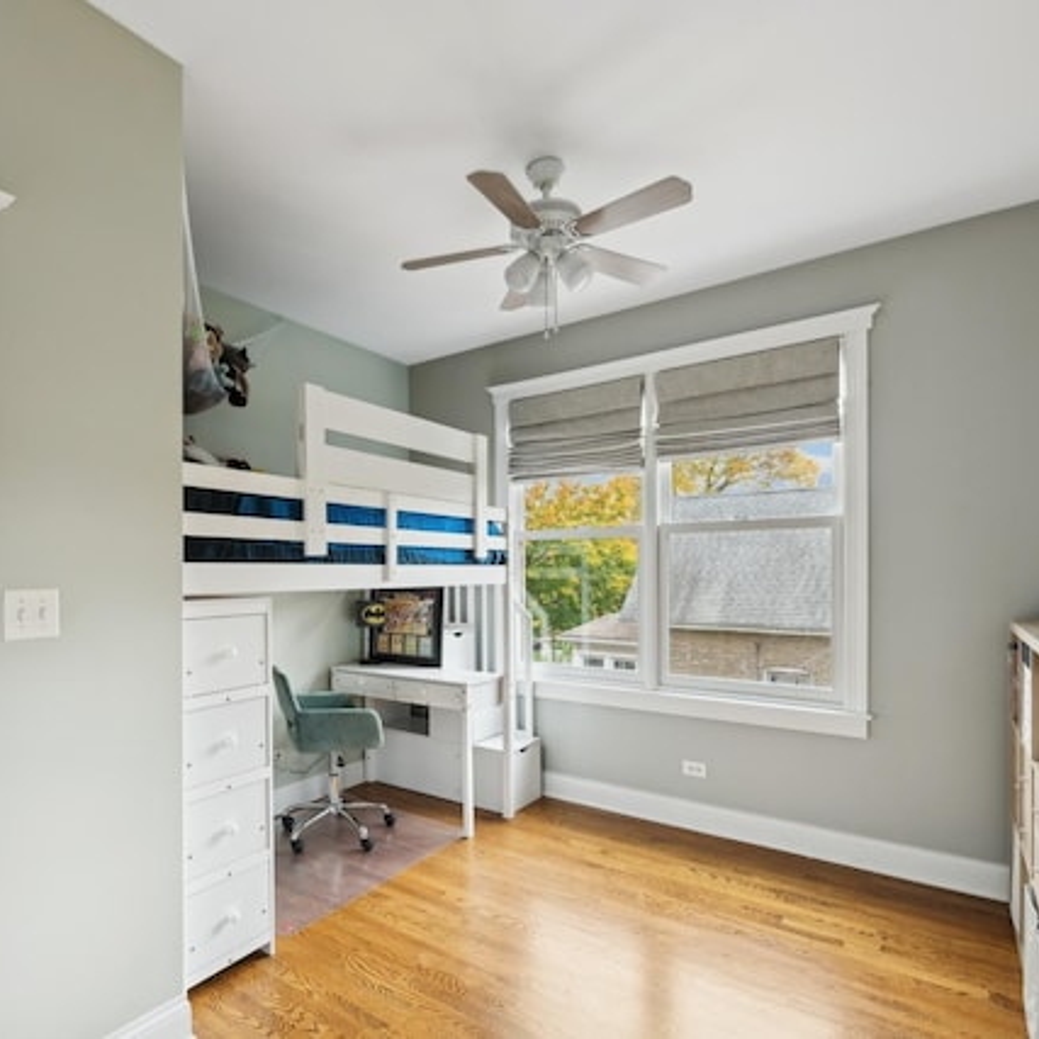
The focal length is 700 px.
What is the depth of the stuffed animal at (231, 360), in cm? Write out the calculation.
Opposite edges: (216, 326), (241, 408)
True size ≈ 32.1 cm
Size in the image = √((241 - 216)² + (408 - 326)²) = 86 px
Distance = focal length × true size / size in the image = 700 × 32.1 / 86 = 261.3 cm
